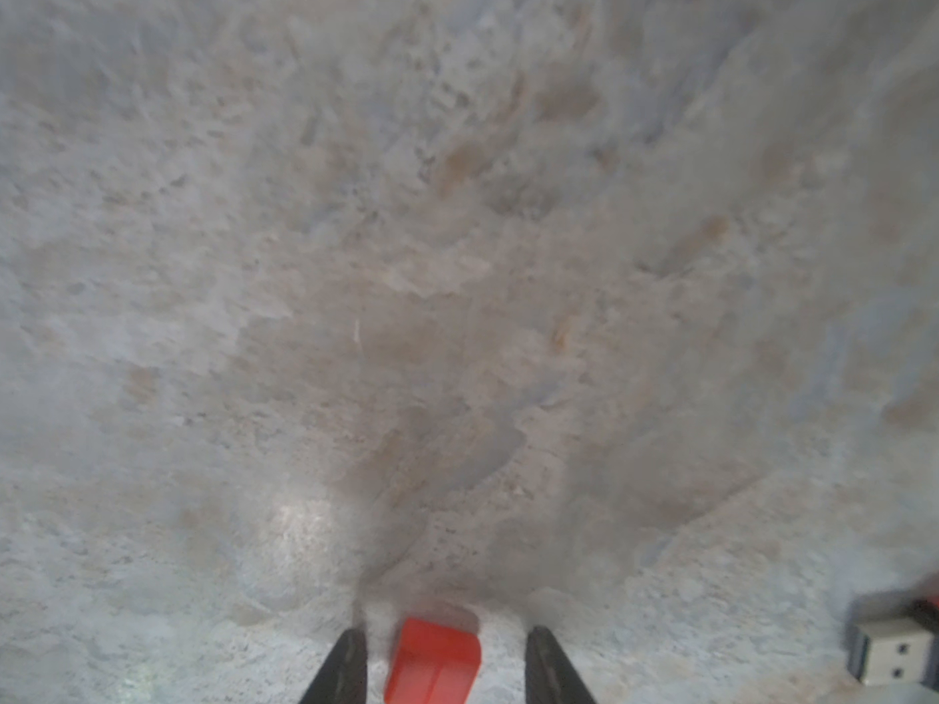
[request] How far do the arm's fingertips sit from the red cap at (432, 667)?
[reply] approximately 6 mm
